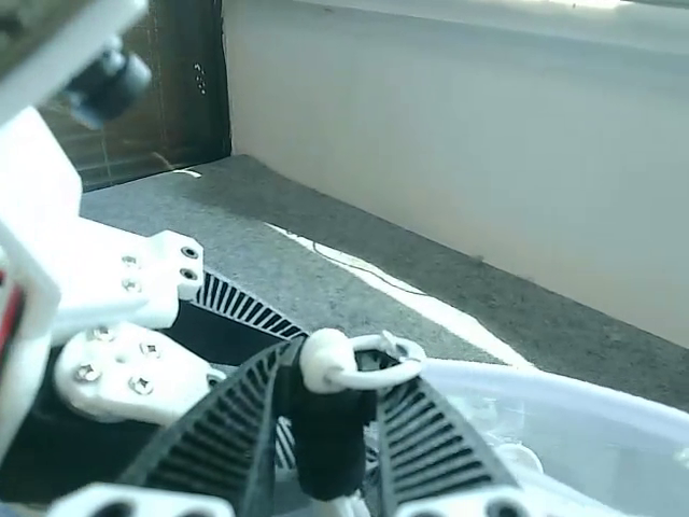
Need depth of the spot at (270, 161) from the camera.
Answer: 75.9cm.
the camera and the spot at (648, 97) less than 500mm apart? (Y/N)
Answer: Y.
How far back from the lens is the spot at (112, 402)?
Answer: 9.7cm.
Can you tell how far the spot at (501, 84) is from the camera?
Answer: 47.8cm.
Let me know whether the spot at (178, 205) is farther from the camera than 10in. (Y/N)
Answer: Y.
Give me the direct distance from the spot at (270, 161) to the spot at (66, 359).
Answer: 69.0cm.
